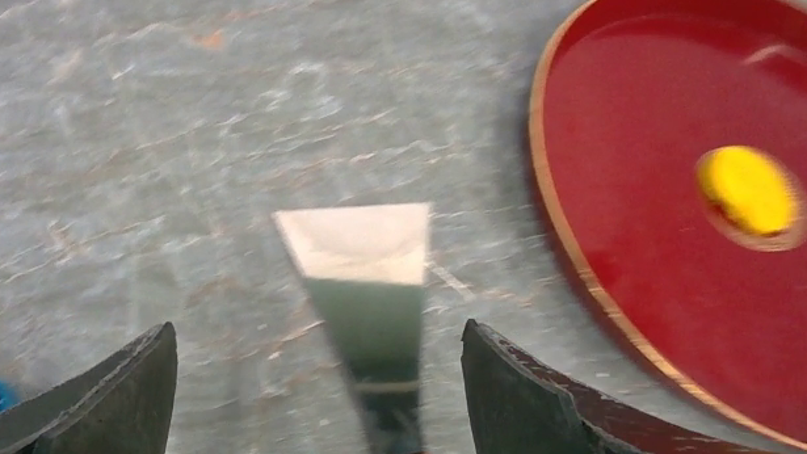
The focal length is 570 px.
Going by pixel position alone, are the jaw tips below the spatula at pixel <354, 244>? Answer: Yes.
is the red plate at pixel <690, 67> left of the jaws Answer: No.
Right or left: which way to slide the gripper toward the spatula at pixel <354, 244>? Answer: Right, judging by the image.
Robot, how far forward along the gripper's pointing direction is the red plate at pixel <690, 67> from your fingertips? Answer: Approximately 25.5 cm.
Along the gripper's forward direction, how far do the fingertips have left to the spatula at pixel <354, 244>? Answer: 11.0 cm from the fingertips.
